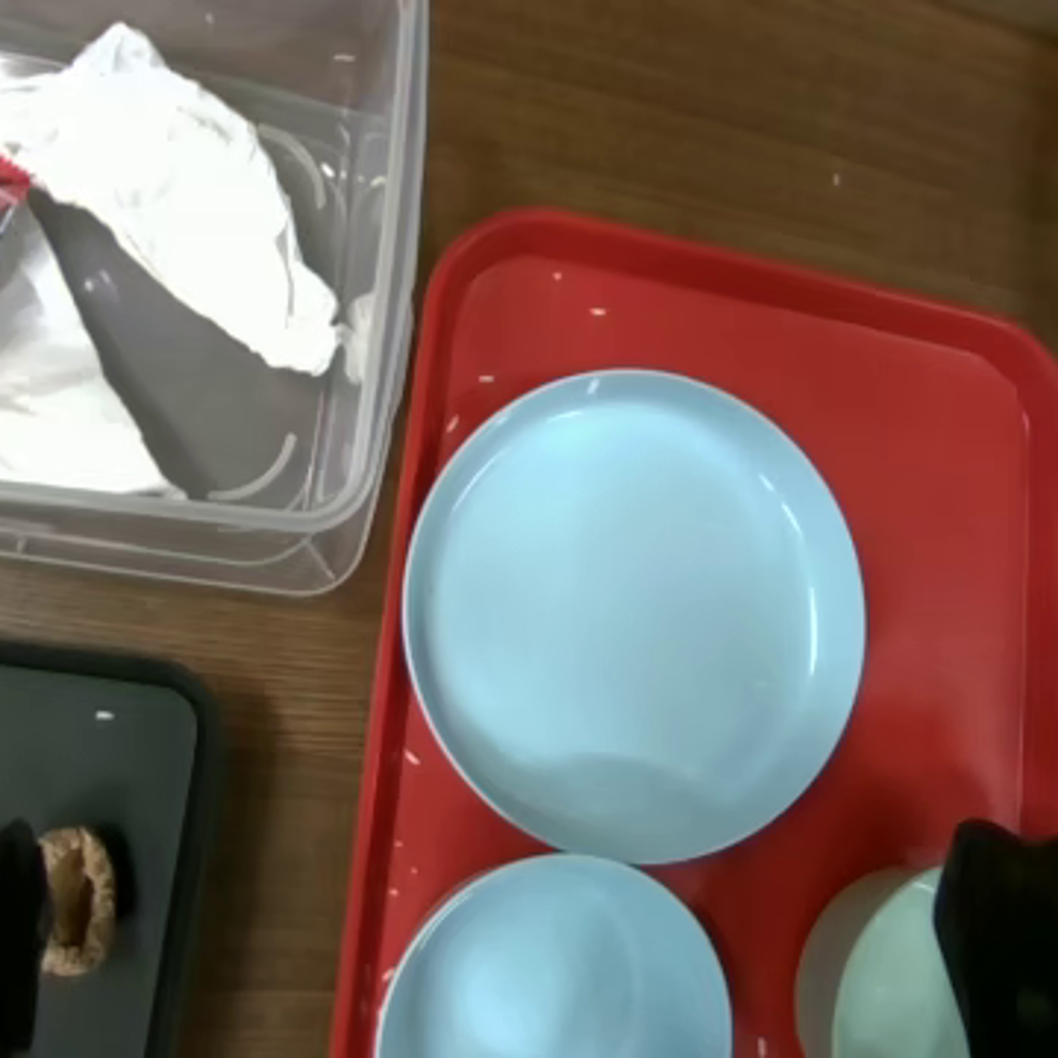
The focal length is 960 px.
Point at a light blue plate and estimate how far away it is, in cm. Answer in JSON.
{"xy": [633, 598], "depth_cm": 37.5}
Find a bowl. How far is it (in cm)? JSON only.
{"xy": [562, 965], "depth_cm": 34.3}
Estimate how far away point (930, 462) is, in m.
0.421
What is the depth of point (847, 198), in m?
0.433
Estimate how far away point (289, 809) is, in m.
0.339
